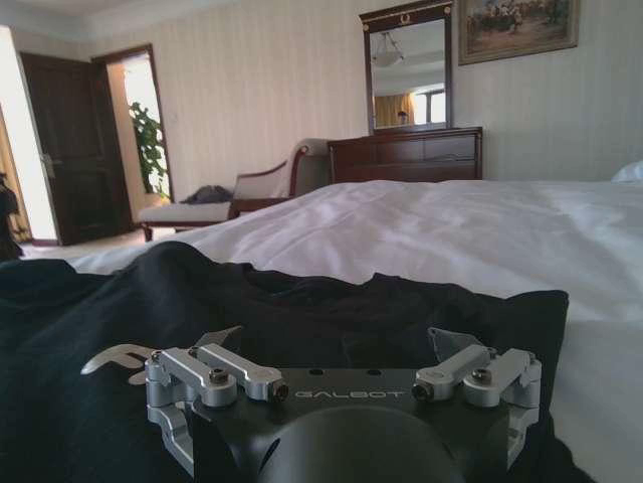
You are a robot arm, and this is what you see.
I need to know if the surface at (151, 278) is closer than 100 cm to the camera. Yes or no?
Yes
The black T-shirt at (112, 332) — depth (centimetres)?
About 31.0 cm
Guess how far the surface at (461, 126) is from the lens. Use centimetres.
About 322.2 cm
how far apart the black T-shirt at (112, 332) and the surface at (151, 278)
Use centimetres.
About 10.7 cm
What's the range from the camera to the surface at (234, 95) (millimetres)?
About 3966 mm
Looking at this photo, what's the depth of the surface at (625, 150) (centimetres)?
About 284.0 cm
